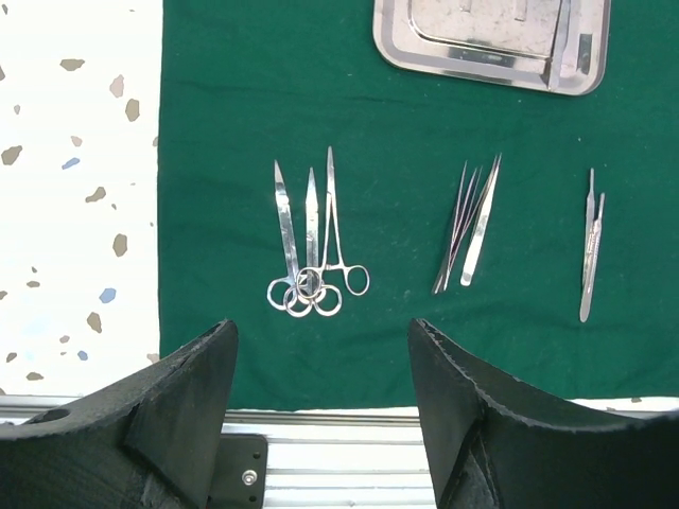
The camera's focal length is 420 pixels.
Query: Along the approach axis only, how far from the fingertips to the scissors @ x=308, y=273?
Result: 167mm
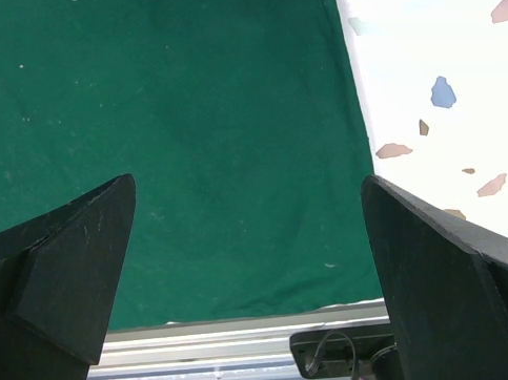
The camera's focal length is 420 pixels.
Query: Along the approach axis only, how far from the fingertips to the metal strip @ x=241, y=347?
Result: 11mm
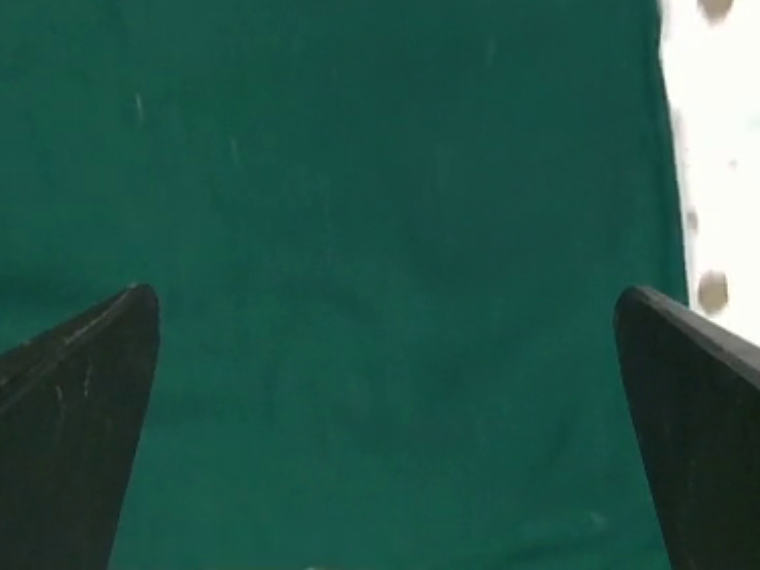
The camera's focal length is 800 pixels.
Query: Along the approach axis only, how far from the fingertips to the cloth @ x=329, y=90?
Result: 146mm
